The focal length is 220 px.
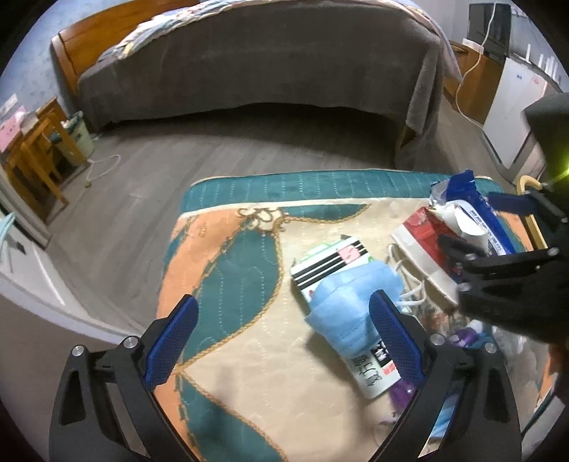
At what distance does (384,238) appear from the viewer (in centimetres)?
20.6

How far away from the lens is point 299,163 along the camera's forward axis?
616 millimetres

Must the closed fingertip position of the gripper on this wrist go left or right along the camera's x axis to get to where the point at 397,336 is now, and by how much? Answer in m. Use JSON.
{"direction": "right", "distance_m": 0.049}

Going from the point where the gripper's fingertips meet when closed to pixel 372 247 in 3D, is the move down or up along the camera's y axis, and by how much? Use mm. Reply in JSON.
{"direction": "up", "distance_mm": 23}

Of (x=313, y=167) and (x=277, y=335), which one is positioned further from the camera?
(x=313, y=167)

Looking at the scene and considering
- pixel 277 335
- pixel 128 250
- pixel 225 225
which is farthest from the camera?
pixel 128 250

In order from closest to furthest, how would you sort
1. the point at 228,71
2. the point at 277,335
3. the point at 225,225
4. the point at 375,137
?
the point at 277,335 → the point at 225,225 → the point at 228,71 → the point at 375,137

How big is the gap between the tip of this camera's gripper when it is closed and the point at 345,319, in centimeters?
4.2

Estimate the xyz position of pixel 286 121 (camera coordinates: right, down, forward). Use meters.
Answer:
(0.007, -0.432, 0.753)

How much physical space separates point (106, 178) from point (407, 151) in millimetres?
1134

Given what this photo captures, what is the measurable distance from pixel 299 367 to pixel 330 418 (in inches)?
2.09

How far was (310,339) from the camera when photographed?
0.535ft

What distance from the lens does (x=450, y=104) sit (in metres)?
0.990

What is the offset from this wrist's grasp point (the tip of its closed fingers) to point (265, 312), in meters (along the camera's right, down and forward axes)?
(-0.016, 0.031, 0.046)

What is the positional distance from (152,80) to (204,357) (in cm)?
101.6

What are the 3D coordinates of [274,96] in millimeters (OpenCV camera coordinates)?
(-34, -432, 587)

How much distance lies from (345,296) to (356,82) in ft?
1.894

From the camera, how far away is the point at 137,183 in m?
0.634

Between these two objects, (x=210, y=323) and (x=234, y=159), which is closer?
(x=210, y=323)

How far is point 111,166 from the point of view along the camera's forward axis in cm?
72.5

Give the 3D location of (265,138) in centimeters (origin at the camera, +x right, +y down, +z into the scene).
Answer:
(-6.6, -32.9, 69.6)

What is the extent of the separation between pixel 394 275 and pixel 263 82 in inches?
25.99

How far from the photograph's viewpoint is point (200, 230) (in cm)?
21.7

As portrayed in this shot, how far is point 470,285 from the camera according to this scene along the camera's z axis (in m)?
0.091

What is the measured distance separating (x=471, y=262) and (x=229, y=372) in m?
0.196

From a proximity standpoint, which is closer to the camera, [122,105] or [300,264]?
[300,264]

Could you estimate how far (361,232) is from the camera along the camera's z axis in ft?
0.690
